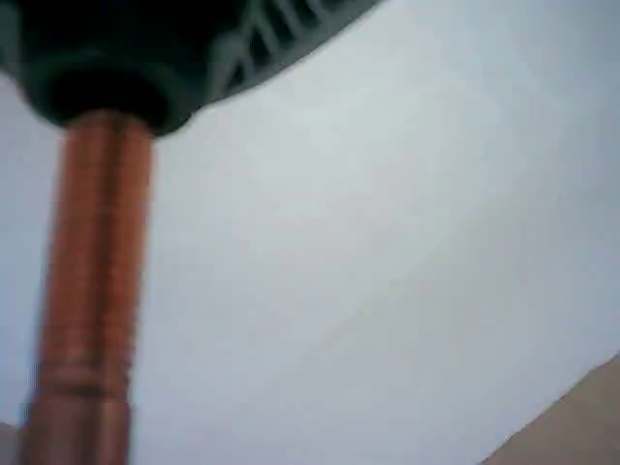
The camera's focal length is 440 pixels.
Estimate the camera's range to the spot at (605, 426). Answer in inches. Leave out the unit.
9.3

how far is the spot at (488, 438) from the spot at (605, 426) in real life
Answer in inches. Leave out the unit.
2.4

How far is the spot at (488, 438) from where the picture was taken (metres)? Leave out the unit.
0.251

